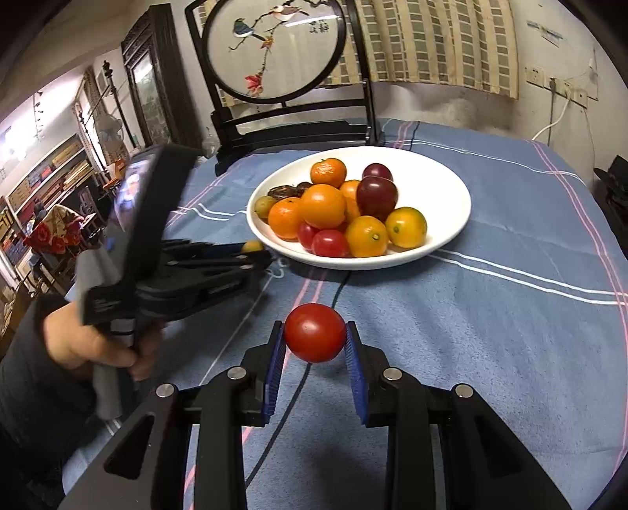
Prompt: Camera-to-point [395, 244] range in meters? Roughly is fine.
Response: 0.20 metres, roughly.

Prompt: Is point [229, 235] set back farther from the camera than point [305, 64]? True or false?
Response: False

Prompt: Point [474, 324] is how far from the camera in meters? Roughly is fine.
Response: 0.15 metres, roughly.

